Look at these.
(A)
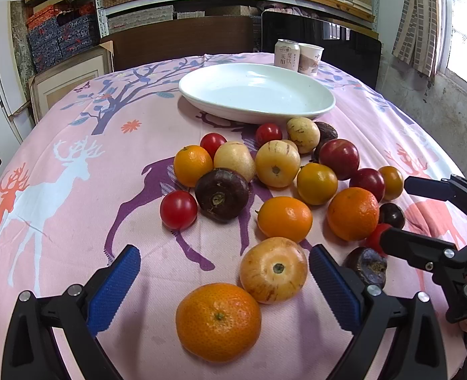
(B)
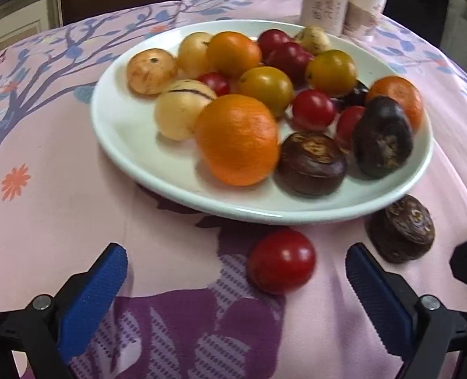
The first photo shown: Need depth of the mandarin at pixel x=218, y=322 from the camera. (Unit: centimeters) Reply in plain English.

That's 8.3 centimetres.

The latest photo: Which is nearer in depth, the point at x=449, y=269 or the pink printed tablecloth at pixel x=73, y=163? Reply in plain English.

The point at x=449, y=269, I think.

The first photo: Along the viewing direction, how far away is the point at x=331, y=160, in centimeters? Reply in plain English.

Its depth is about 17.2 centimetres.

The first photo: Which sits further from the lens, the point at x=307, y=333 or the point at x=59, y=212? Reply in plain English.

The point at x=59, y=212.

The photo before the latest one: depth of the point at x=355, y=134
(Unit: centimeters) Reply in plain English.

Somewhere near 26.9 centimetres.

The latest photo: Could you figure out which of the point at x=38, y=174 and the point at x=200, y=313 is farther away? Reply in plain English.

The point at x=38, y=174 is further away.

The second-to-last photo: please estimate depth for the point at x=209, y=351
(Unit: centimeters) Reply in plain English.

Its depth is about 7.6 centimetres.

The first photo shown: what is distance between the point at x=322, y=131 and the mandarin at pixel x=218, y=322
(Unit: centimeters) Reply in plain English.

Just about 23.3 centimetres.

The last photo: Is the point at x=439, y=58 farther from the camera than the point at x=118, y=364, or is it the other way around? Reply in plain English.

Looks like the point at x=439, y=58.

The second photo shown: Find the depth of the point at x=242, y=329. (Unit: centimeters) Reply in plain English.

Depth: 11.2 centimetres.

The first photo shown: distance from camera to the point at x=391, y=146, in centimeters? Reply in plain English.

Approximately 25.3 centimetres.

